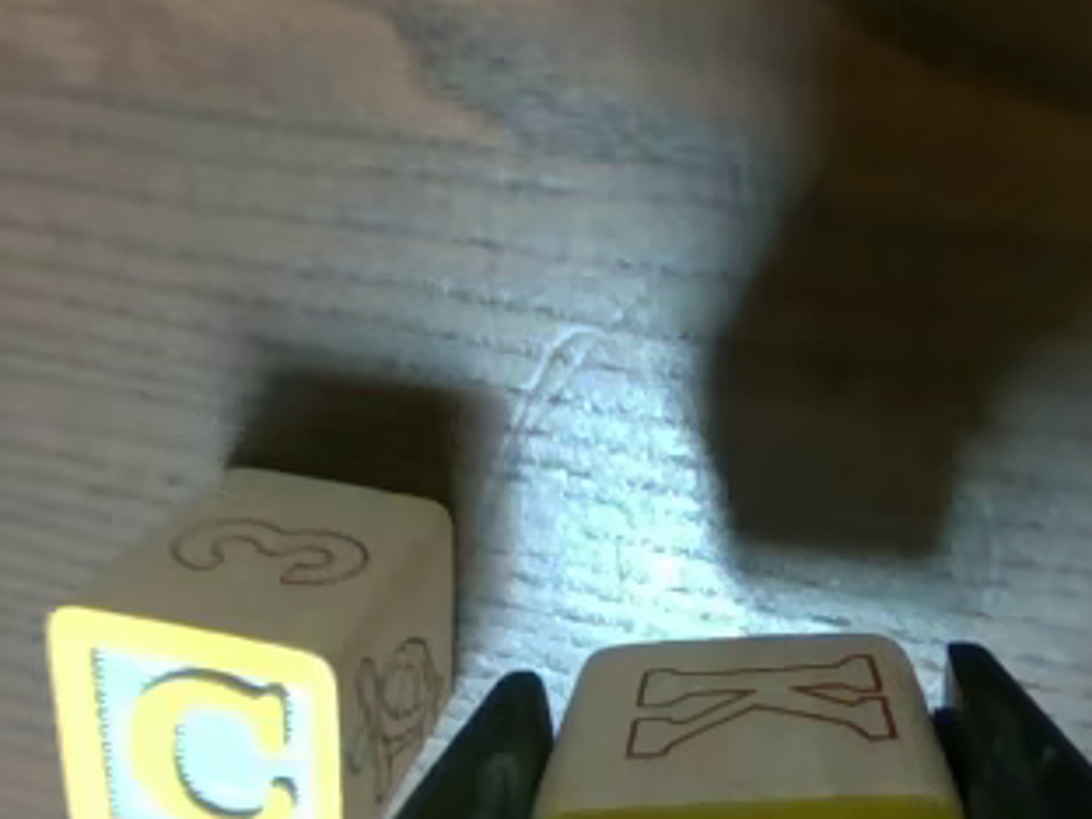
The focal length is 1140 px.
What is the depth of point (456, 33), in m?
0.114
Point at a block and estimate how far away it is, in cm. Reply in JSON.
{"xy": [250, 645], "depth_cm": 10.4}
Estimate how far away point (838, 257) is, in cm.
11.5
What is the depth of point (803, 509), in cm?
12.5
